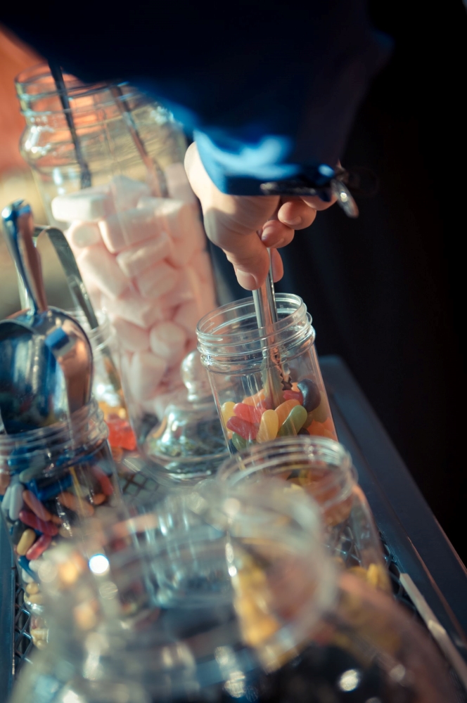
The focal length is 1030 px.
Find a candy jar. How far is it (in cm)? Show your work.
Position in the image: (123, 223)
Edges: (72, 76), (176, 389)
Size in pixels = √((176 - 72)² + (389 - 76)²) = 330 px
Real size ≈ 22.9 cm
Distance from the camera = focal length × real size / size in pixels = 1030 × 22.9 / 330 = 71.5 cm
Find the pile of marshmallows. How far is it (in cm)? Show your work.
Position in the image: (144, 275)
Edges: (123, 176), (161, 415)
Size in pixels = √((161 - 123)² + (415 - 176)²) = 242 px
Real size ≈ 16.9 cm
Distance from the camera = focal length × real size / size in pixels = 1030 × 16.9 / 242 = 71.9 cm
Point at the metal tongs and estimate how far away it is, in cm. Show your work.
Position in the image: (269, 349)
Edges: (268, 249), (276, 407)
Size in pixels = √((276 - 268)² + (407 - 249)²) = 158 px
Real size ≈ 9.1 cm
Distance from the camera = focal length × real size / size in pixels = 1030 × 9.1 / 158 = 59.3 cm
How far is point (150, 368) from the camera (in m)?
0.733
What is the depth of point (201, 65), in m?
0.487
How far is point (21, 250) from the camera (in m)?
0.594
